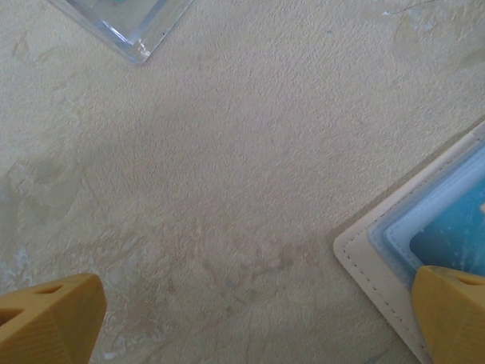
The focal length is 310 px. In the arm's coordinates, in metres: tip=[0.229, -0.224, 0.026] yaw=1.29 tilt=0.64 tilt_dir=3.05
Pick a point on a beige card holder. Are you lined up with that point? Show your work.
Beige card holder: pixel (354, 250)
Going straight down, the gripper lands at: (259, 276)
Offset right in the image ≈ 0.031 m
Offset up in the image ≈ 0.010 m
Image right, in the arm's axes = (cos(yaw), sin(yaw)) = (cos(1.29), sin(1.29)) = (0.277, 0.961)
Image up, in the arm's axes = (-sin(yaw), cos(yaw)) = (-0.961, 0.277)
Move = offset right × image right + offset up × image up = 0.031 × (0.277, 0.961) + 0.010 × (-0.961, 0.277) = (-0.001, 0.033) m
Goal = tip + move = (0.229, -0.224) + (-0.001, 0.033) = (0.228, -0.191) m
Distance to move = √((-0.001)² + 0.033²) = 0.033 m
Lined up (within 0.02 m)? 0.033 ≥ 0.02, so no
